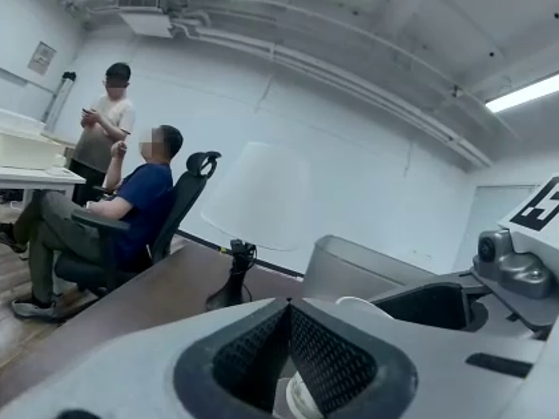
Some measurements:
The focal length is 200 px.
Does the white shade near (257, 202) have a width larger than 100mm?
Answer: Yes
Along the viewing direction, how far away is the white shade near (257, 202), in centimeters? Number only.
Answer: 32.1
